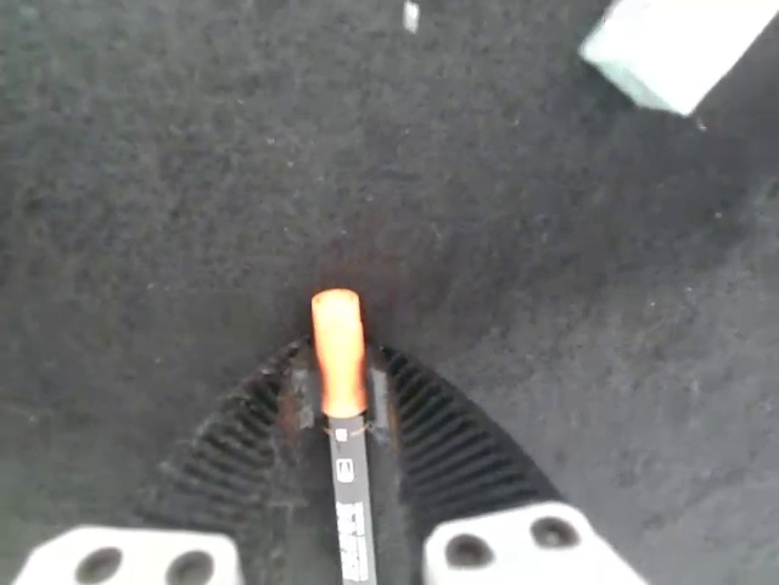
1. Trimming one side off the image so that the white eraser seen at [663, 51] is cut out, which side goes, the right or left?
Right.
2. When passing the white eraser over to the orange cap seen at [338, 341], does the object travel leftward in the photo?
Yes.
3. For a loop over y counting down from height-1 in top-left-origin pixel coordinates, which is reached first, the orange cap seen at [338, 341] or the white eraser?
The orange cap.
